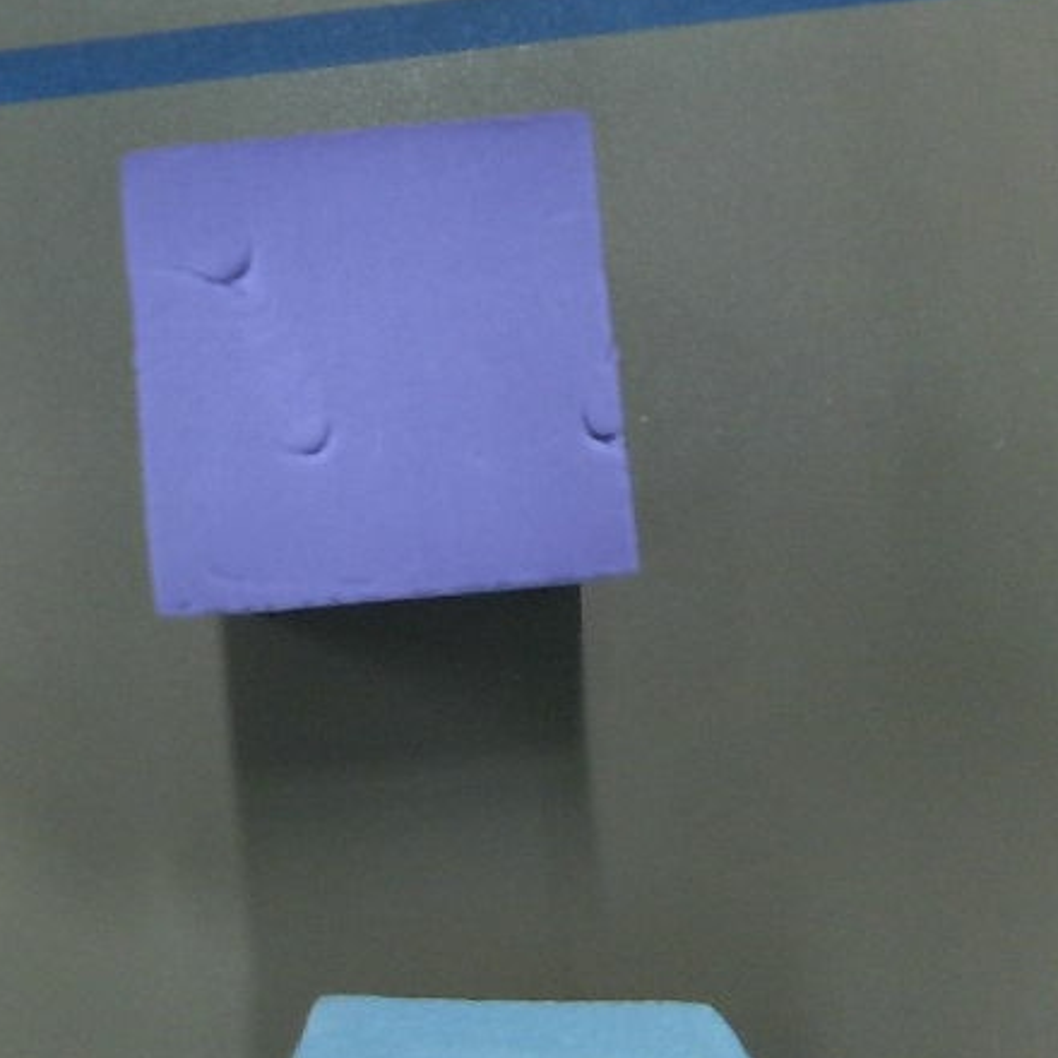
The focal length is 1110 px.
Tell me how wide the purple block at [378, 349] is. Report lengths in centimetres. The real width of the purple block at [378, 349] is roughly 6.0 centimetres.
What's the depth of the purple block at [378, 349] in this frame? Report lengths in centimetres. In this image, the depth of the purple block at [378, 349] is roughly 14.0 centimetres.
